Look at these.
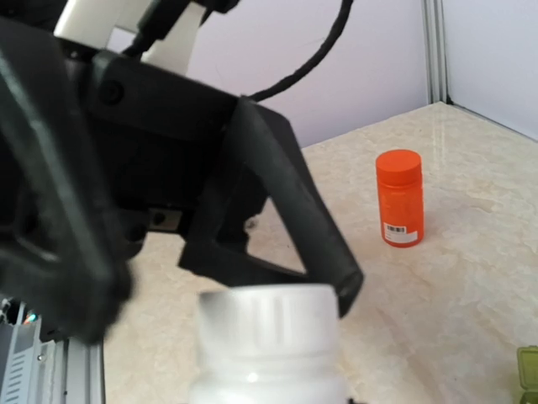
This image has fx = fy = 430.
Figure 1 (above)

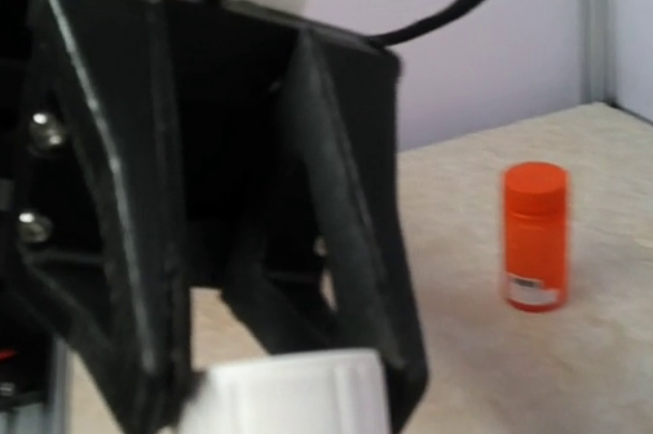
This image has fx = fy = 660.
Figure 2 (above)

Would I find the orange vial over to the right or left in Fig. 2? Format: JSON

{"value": "right"}

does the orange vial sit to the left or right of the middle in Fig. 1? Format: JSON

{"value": "right"}

